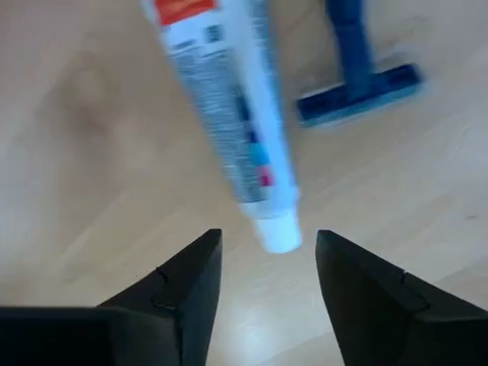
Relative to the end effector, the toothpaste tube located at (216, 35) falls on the left.
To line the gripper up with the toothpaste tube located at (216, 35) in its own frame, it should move 1.7 cm to the left and 6.5 cm up.
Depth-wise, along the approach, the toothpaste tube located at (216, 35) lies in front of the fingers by 1.5 cm.
